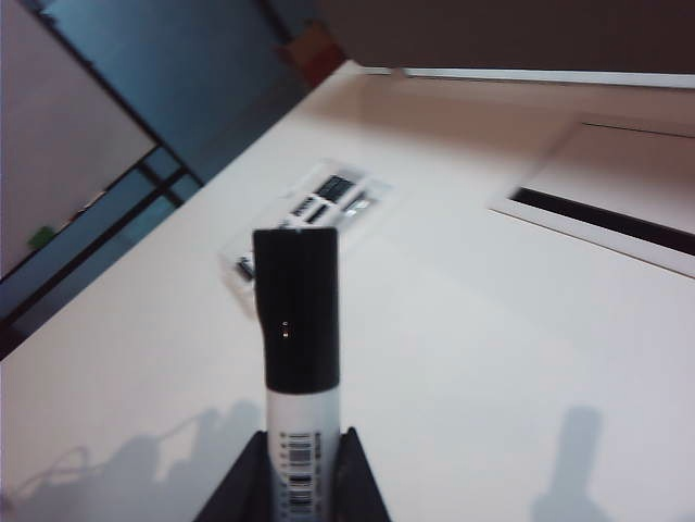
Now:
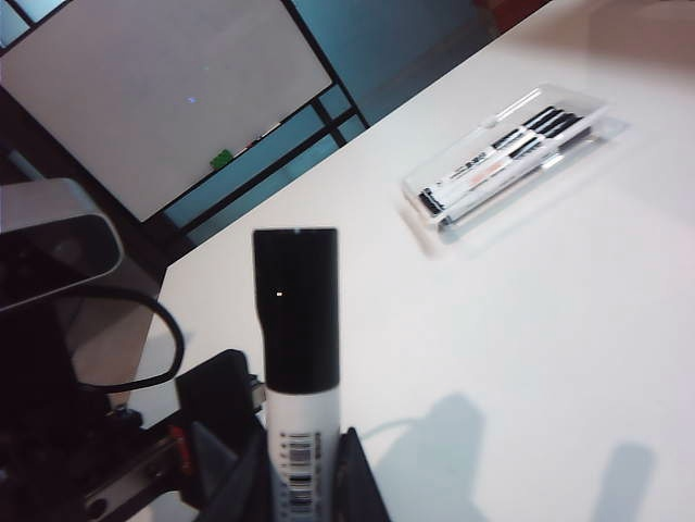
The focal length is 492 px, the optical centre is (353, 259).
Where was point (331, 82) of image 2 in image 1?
[155, 144]
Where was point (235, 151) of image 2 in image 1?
[56, 226]
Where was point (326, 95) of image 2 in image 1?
[151, 157]
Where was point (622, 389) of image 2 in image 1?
[394, 406]
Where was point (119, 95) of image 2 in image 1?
out of view
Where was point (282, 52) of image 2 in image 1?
[96, 120]
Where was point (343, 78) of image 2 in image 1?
[167, 140]
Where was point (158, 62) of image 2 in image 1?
out of view
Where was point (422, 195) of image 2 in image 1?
[239, 263]
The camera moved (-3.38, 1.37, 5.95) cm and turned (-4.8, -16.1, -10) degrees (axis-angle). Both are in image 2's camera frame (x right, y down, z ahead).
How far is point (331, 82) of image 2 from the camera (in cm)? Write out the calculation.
In image 1: (155, 144)
Lens distortion: small
Corrected for the turn = (155, 144) rotated by (4.8, 16.1, 10) degrees = (324, 88)
Disparity in x = 324 − 331 = -7 px, too small to triangulate
Depth by eye ≈ 236.6 cm
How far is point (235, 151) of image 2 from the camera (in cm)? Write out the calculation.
In image 1: (56, 226)
Lens distortion: small
Corrected for the turn = (56, 226) rotated by (4.8, 16.1, 10) degrees = (230, 155)
Disparity in x = 230 − 235 = -5 px, too small to triangulate
Depth by eye ≈ 240.9 cm
